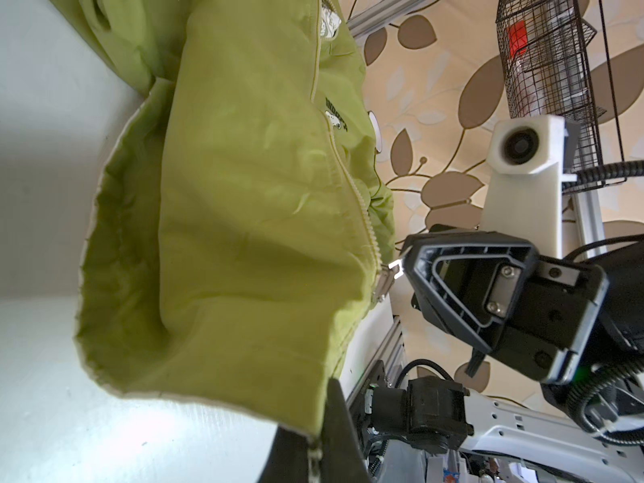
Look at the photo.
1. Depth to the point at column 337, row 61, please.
0.380 m
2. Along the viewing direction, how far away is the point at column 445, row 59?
0.646 m
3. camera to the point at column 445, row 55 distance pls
0.645 m
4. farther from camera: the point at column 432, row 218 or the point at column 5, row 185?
the point at column 432, row 218
